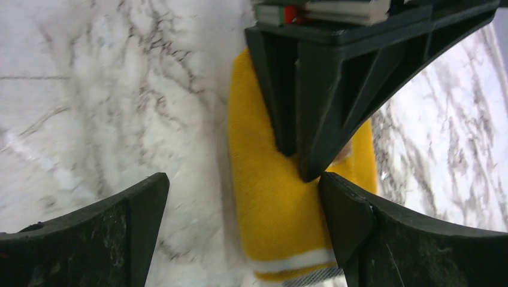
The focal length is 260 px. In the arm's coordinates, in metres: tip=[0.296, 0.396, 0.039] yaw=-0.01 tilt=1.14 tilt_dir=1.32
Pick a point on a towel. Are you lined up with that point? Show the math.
Towel: pixel (284, 237)
Where the gripper would land, going straight down: (244, 177)
Offset right in the image ≈ 0.013 m
Offset up in the image ≈ -0.033 m
Image right, in the arm's axes = (cos(yaw), sin(yaw)) = (cos(-0.01), sin(-0.01)) = (1.000, -0.010)
Image up, in the arm's axes = (-sin(yaw), cos(yaw)) = (0.010, 1.000)
Move = offset right · image right + offset up · image up = 0.013 · (1.000, -0.010) + (-0.033) · (0.010, 1.000) = (0.013, -0.033) m
Goal = tip + move = (0.296, 0.396) + (0.013, -0.033) = (0.309, 0.363) m
Distance to move = √(0.013² + (-0.033)²) = 0.035 m
Lined up (within 0.02 m)? 0.035 ≥ 0.02, so no
